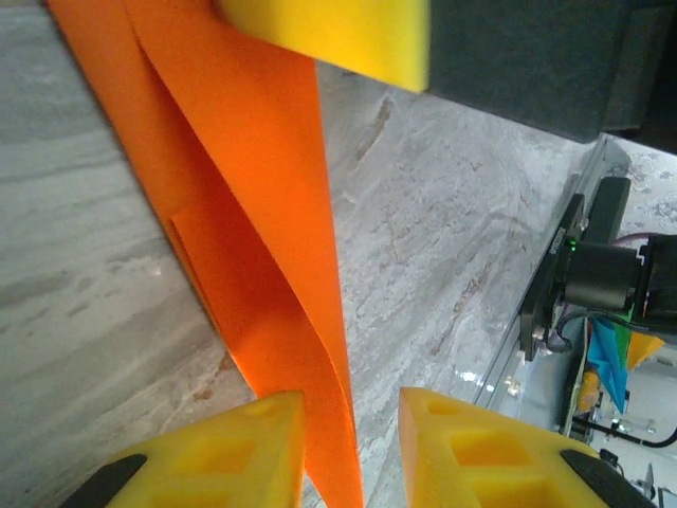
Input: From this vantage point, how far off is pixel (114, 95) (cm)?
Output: That's 6.3 centimetres.
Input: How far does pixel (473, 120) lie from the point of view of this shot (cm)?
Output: That's 18.3 centimetres.
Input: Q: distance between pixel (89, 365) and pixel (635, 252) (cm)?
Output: Just about 41.9 centimetres.
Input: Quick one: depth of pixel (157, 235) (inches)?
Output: The depth is 2.9 inches.
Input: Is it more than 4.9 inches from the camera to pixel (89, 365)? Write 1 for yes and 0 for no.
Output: 0
